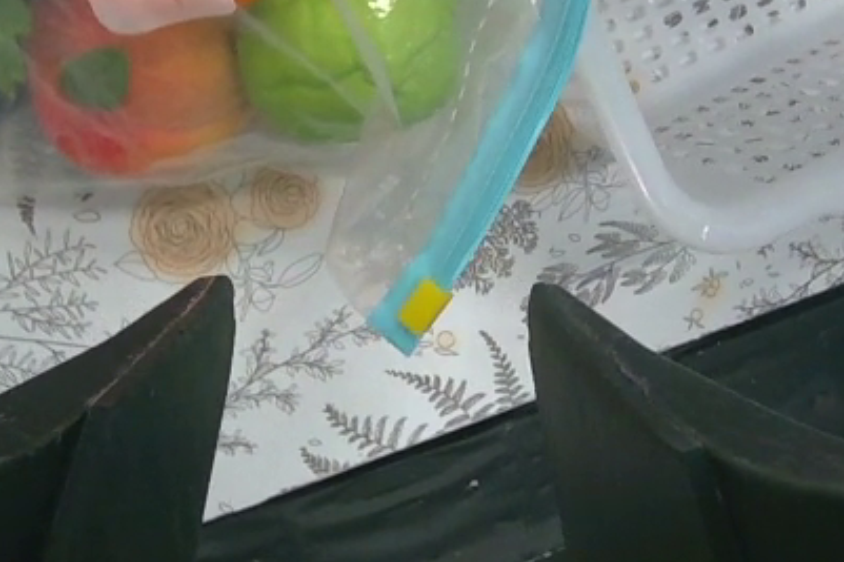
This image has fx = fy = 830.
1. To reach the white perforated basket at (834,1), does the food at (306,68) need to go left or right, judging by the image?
Right
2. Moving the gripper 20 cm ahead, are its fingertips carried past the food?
Yes
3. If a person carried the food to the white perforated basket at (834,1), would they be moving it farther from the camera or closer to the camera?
Farther
